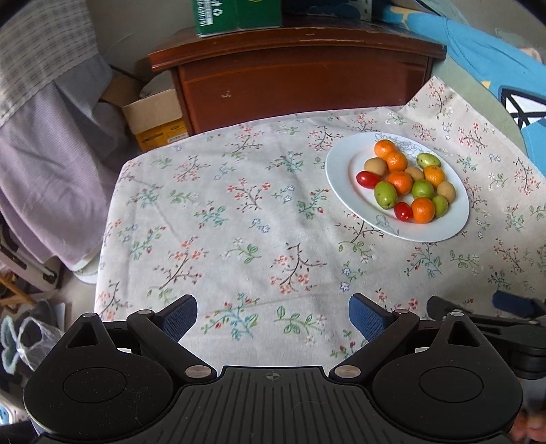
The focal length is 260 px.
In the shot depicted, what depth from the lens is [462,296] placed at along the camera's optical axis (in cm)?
20.7

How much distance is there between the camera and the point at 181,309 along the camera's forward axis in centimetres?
11.5

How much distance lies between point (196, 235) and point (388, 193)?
8.58 inches

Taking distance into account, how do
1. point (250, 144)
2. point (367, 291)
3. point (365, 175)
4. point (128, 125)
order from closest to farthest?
point (367, 291) < point (365, 175) < point (250, 144) < point (128, 125)

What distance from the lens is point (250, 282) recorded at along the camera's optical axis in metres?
0.239

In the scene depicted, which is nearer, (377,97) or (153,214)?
(153,214)

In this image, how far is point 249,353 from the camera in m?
0.199

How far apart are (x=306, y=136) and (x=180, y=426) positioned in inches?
14.92

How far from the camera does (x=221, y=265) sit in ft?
0.825

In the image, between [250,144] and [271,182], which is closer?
[271,182]

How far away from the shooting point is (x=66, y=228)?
0.423 meters

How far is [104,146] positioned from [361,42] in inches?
19.94

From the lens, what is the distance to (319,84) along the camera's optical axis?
34.9cm

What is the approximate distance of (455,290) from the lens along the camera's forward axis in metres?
0.212

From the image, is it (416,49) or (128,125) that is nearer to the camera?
(416,49)

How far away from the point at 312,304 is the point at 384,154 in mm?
225

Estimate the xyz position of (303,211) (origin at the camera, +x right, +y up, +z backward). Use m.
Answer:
(0.032, 0.027, -0.282)

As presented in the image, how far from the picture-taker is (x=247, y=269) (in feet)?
0.812

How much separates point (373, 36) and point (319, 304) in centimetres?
37.7

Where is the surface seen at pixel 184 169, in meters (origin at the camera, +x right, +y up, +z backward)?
(-0.130, 0.097, -0.346)

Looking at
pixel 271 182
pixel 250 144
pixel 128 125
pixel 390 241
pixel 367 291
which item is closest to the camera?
pixel 367 291

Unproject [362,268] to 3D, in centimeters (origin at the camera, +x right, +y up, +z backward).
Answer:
(8.7, -3.2, -24.0)

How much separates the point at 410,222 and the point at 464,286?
96 millimetres
